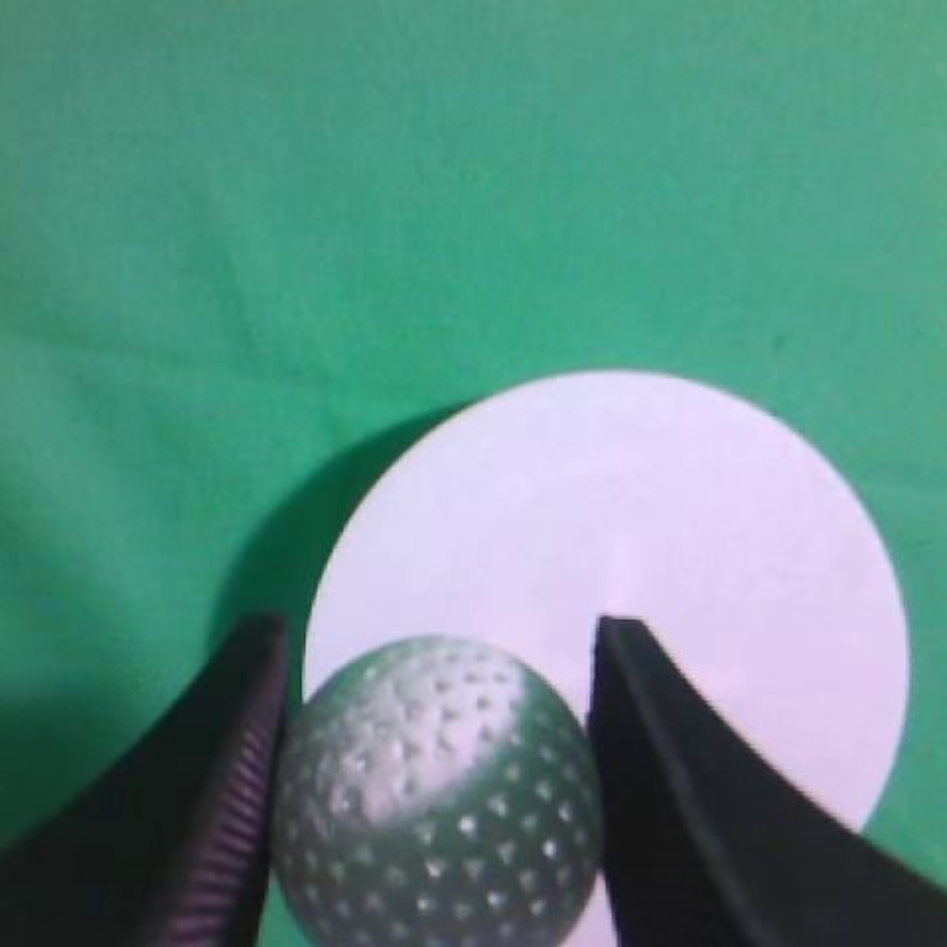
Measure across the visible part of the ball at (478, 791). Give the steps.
Physical span ≈ 3.4 cm
Opposite edges: (277, 791), (598, 791)
Span in the image = 598 - 277 = 321 px
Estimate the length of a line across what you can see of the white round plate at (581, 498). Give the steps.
Physical span ≈ 10.8 cm
Opposite edges: (362, 504), (906, 638)
Span in the image = sqrt((906 - 362)^2 + (638 - 504)^2) = 560 px
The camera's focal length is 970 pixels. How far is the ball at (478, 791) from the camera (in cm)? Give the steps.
Depth = focal length * physical span / span in the image = 970 * 3.4 / 321 = 10.3 cm
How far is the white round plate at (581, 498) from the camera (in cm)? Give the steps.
Depth = focal length * physical span / span in the image = 970 * 10.8 / 560 = 18.7 cm
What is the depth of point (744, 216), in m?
0.199
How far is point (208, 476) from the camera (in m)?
0.205
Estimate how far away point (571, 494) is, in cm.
18.9
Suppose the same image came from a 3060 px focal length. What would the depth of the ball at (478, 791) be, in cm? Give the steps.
Depth = focal length * physical span / span in the image = 3060 * 3.4 / 321 = 32.4 cm
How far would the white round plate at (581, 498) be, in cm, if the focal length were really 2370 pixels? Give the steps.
Depth = focal length * physical span / span in the image = 2370 * 10.8 / 560 = 45.7 cm
